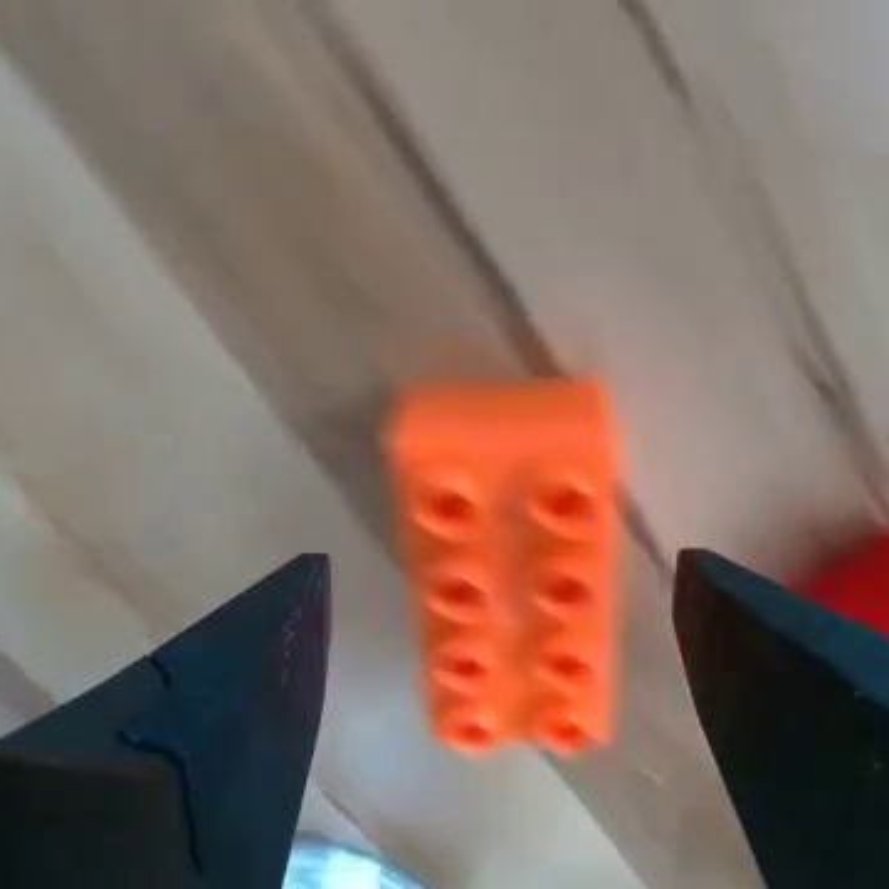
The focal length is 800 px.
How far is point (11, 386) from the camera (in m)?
0.133
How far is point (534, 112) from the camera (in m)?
0.106
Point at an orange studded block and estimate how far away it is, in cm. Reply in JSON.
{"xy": [500, 448], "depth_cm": 10.7}
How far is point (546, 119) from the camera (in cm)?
10.6
